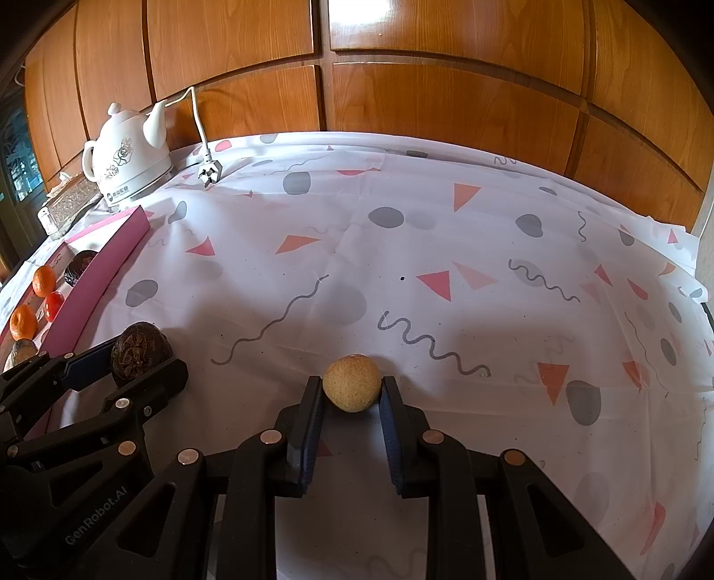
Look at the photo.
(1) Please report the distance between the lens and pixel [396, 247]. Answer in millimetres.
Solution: 199 millimetres
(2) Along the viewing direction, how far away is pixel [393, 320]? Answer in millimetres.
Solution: 154 millimetres
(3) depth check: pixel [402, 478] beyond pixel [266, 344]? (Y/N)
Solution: N
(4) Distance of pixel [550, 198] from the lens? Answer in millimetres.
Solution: 257 millimetres
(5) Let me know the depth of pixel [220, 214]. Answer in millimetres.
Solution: 230 millimetres
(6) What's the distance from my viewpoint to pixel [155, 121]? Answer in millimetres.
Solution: 275 millimetres
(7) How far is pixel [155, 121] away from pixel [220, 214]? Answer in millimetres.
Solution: 287 millimetres
